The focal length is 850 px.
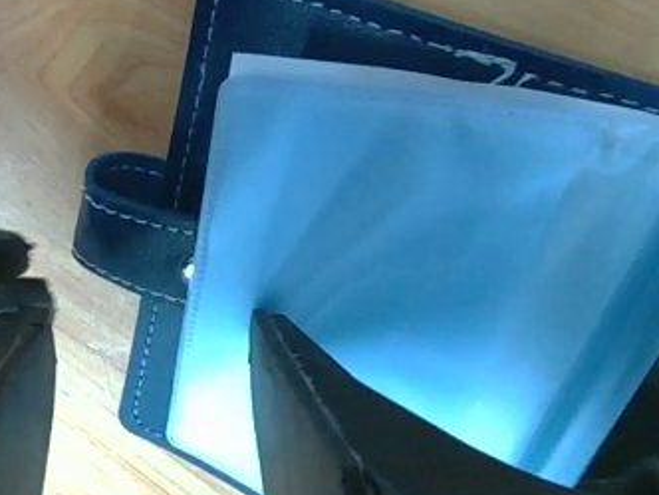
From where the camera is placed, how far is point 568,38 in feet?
0.40

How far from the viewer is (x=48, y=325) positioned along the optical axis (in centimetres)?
13.5

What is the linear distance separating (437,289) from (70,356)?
0.289 ft

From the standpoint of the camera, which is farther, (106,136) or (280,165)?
(106,136)

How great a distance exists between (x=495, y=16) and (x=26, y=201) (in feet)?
0.31

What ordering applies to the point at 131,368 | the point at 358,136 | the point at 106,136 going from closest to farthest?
1. the point at 358,136
2. the point at 106,136
3. the point at 131,368

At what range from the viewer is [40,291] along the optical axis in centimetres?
14.2

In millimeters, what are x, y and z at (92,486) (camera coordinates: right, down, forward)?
(-56, 57, 197)

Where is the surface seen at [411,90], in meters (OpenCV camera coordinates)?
(0.011, -0.022, 0.124)

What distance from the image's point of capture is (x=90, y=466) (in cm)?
19.5

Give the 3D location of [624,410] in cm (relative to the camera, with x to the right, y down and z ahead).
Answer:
(4.1, 2.3, 13.3)

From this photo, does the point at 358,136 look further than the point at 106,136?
No

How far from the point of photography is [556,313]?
13.2cm

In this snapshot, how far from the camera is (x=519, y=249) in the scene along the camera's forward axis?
13.0 cm

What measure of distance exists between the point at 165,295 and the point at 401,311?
0.04 m

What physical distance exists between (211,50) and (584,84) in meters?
0.06

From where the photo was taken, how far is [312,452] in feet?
0.29

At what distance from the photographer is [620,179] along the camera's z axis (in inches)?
4.85

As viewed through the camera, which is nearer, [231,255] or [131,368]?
[231,255]

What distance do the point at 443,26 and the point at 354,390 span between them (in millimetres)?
54

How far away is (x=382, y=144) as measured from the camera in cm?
12.6

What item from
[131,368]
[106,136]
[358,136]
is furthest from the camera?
[131,368]

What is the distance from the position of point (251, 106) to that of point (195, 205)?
0.03 m
